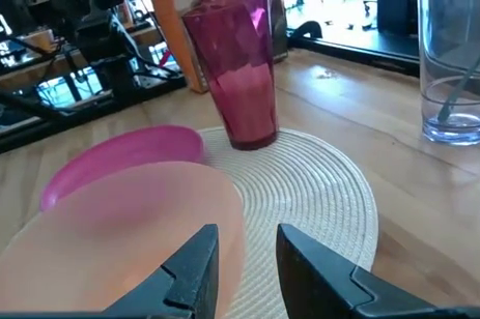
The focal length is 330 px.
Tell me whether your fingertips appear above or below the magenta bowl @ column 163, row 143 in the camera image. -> Below
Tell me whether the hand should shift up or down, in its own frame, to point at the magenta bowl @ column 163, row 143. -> Down
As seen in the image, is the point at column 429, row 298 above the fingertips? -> No
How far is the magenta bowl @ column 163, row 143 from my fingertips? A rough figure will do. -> Approx. 38 centimeters
